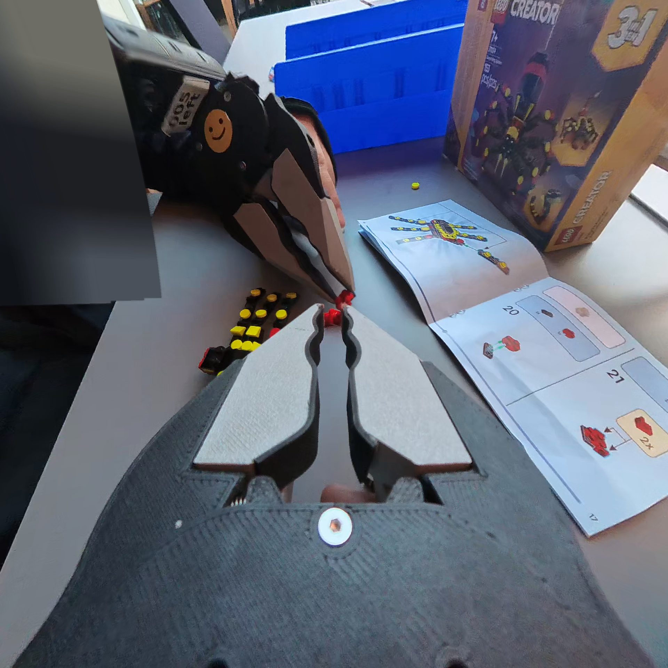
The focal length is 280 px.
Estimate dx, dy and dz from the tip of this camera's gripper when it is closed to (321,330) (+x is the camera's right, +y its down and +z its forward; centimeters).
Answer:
(-0.5, 1.2, -2.3)

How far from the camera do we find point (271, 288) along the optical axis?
0.824 ft

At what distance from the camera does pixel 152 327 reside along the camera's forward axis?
0.799 ft

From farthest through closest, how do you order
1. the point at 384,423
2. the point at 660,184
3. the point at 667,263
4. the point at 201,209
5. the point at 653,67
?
the point at 201,209 → the point at 660,184 → the point at 667,263 → the point at 653,67 → the point at 384,423

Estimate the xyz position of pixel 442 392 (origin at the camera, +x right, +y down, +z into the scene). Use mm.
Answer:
(32, 17, 83)

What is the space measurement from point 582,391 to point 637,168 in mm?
150

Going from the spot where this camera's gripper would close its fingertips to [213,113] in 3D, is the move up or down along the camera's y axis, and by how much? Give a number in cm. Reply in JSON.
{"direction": "up", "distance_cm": 13.8}

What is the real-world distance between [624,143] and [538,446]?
185 mm

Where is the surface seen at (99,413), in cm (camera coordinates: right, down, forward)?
(-16.8, 5.7, 20.1)

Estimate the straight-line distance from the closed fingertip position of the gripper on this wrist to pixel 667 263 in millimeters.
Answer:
257

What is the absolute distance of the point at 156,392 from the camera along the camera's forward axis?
0.672 ft

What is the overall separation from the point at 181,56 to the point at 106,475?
253mm

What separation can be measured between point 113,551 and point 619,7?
0.955 ft

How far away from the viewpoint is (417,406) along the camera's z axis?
3.10 inches

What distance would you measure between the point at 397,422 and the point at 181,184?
0.40 meters

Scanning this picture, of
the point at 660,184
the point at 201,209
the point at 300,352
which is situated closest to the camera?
the point at 300,352

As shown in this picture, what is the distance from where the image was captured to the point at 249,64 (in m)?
0.79

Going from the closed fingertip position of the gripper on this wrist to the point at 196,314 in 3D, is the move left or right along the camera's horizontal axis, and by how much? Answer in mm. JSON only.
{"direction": "left", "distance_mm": 120}

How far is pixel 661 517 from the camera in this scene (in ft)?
0.42

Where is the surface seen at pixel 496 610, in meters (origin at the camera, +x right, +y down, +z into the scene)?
(0.024, 0.040, 0.041)

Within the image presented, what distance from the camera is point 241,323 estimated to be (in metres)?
0.22

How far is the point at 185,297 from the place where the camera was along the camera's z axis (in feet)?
0.85

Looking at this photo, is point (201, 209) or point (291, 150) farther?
point (201, 209)

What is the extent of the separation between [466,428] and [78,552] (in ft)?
0.70

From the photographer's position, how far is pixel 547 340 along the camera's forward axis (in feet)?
0.59

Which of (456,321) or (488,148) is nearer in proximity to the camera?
(456,321)
